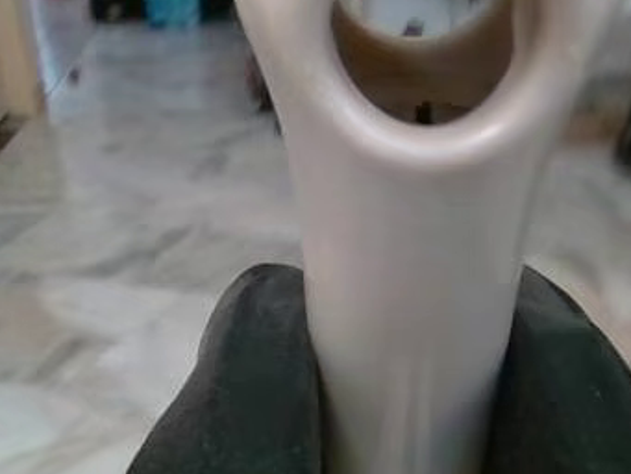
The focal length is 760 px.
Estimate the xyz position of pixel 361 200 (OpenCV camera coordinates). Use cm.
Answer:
(0.4, -0.3, 6.2)

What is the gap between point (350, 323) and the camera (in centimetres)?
7.0

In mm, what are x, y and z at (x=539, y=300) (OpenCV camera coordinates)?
(25, 7, 82)

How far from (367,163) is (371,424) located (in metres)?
0.030

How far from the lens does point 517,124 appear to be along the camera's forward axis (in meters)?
0.060

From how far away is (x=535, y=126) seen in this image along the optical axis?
60mm

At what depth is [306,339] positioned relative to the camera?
75mm

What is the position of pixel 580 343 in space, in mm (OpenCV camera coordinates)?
(27, 11, 76)

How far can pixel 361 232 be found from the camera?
0.064m

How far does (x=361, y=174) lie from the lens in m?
0.061

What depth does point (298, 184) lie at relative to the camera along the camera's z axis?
0.217 ft

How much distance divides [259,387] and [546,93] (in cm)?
3.5

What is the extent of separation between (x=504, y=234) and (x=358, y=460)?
0.031 m

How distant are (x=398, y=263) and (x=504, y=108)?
0.051 ft

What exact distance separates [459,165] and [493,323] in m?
0.019

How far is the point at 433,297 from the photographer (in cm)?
6.6

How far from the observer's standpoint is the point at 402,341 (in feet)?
0.226
